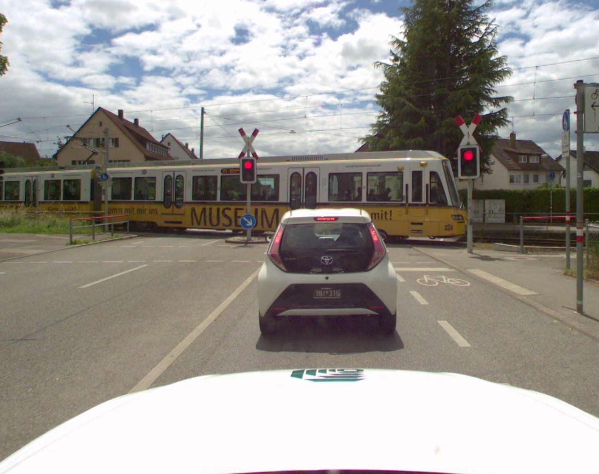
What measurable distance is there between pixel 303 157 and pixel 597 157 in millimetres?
63589

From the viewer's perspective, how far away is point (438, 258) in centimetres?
1216

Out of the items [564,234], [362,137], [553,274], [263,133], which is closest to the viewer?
[553,274]

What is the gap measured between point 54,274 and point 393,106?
876 inches

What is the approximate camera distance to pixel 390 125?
26495 mm

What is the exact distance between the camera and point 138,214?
928 inches

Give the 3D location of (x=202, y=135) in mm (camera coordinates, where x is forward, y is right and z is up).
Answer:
(40364, -8785, 9185)

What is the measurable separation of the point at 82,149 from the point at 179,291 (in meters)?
53.6

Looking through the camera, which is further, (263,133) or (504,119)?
(504,119)

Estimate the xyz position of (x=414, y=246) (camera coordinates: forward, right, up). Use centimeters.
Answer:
(1590, 418, -30)

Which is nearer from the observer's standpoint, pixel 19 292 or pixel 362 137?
pixel 19 292

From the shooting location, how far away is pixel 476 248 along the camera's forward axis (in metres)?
15.8

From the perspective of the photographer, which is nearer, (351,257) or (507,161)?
(351,257)

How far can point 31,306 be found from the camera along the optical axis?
7.03m

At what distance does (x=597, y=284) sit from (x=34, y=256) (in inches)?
585

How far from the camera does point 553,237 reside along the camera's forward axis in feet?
69.5

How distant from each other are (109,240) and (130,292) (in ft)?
40.6

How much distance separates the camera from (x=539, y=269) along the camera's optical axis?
9450mm

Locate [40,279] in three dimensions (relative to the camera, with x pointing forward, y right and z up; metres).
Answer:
(9.57, -5.32, -0.83)

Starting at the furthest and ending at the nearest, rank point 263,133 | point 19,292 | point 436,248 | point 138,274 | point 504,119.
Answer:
point 504,119 → point 263,133 → point 436,248 → point 138,274 → point 19,292

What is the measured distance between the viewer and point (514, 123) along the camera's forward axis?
24730 millimetres

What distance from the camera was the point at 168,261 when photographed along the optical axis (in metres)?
12.2

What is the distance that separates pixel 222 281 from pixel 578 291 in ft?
20.5
